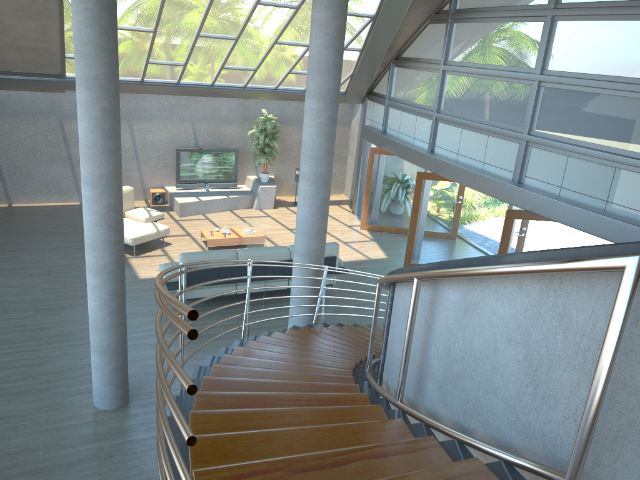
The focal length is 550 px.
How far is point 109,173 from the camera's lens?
5339 millimetres

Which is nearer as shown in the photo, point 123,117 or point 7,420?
point 7,420

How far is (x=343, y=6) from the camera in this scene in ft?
18.8

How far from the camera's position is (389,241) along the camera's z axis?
12591 millimetres

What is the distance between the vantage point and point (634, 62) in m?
6.88

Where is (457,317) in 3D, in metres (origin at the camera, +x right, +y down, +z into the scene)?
(0.62, 0.35, 2.50)

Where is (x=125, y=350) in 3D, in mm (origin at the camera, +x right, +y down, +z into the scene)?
(-2137, 1211, 6085)

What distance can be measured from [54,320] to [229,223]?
17.8 ft

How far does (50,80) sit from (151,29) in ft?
9.23

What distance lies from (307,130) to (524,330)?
448 cm

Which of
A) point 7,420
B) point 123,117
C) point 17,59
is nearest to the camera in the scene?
point 7,420

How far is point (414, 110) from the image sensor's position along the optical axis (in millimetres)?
11453

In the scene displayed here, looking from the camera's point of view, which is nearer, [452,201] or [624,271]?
[624,271]

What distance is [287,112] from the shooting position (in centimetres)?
1482

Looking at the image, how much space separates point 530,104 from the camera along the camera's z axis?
832cm

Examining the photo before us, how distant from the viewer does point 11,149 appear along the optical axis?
12.4 metres

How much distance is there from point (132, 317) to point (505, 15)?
290 inches

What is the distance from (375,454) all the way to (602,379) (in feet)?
2.99

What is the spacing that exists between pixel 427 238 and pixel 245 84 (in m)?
5.54

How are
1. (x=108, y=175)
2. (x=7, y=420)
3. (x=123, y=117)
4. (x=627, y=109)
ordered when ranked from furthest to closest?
(x=123, y=117) > (x=627, y=109) > (x=7, y=420) > (x=108, y=175)

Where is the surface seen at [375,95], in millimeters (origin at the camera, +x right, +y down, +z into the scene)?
(1376, -3600, 13792)

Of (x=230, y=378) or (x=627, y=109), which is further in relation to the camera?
(x=627, y=109)

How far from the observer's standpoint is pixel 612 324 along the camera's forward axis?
155cm
